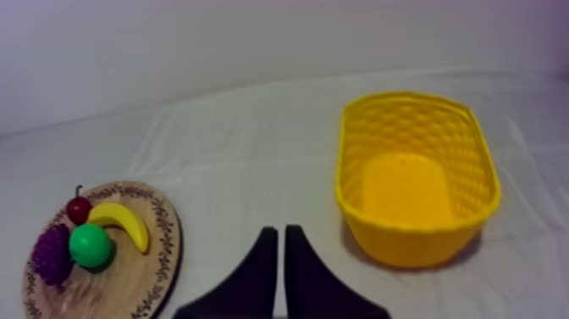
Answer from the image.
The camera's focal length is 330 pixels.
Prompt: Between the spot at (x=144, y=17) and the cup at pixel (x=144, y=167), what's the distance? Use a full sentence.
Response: I don't see any cup in this image.

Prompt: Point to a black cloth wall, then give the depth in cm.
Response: I'd need a view that shows the black cloth wall, and this one doesn't.

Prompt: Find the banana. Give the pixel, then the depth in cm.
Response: (x=123, y=226), 42.2 centimetres

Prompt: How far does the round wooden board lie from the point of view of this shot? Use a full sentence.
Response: The round wooden board is at a depth of 37.9 centimetres.

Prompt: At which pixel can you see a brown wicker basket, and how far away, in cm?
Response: This image doesn't seem to have a brown wicker basket in it.

